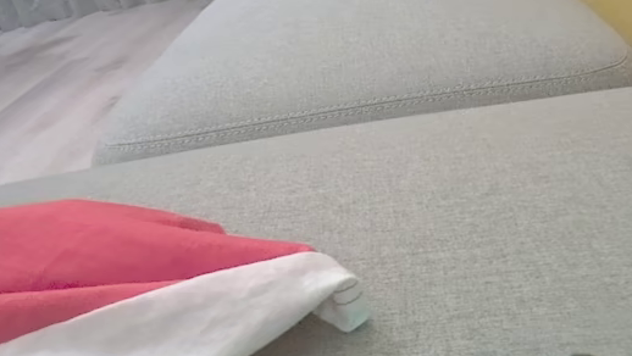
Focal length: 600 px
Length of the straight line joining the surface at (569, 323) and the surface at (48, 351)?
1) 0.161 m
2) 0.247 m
1
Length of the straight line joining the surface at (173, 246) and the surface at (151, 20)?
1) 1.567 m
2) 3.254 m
2
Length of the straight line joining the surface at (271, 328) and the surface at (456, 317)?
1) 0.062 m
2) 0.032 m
1
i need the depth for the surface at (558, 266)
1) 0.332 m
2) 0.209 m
2
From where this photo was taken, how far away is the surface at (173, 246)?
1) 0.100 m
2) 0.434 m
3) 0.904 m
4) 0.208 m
4
